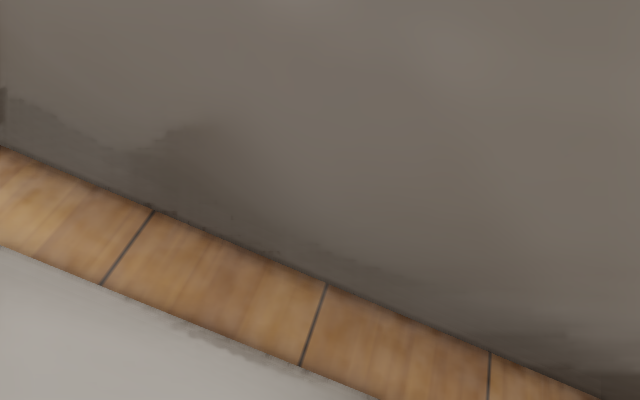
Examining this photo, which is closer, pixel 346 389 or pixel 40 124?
pixel 40 124

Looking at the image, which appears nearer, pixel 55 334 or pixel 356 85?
pixel 356 85

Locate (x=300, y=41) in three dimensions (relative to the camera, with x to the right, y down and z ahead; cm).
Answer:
(-0.9, -7.3, 12.3)

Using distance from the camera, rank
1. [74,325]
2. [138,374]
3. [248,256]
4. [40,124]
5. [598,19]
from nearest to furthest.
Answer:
[598,19] → [138,374] → [74,325] → [40,124] → [248,256]

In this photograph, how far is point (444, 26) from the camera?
9.8cm

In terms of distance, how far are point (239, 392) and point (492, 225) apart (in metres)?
0.216

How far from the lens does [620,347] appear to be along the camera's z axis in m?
0.301

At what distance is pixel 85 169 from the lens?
0.465 metres

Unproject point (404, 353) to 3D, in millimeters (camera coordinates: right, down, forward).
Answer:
(173, 314, 548)

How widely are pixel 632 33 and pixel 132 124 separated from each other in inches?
12.77

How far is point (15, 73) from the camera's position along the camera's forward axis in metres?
0.250

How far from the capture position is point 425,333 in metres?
0.573

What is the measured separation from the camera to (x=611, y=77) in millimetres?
94

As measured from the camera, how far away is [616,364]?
0.356 metres

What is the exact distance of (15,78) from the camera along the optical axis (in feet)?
0.849

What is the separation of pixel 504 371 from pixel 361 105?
0.711 meters

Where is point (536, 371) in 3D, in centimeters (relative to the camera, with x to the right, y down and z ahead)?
(47.3, 37.5, 58.6)

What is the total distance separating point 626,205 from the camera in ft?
0.449

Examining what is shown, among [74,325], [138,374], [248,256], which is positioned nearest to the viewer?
[138,374]

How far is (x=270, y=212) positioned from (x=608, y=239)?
286 millimetres

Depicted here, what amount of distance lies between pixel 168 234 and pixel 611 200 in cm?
61.2

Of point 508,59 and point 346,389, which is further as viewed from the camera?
point 346,389

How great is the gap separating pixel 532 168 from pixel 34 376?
0.780 feet
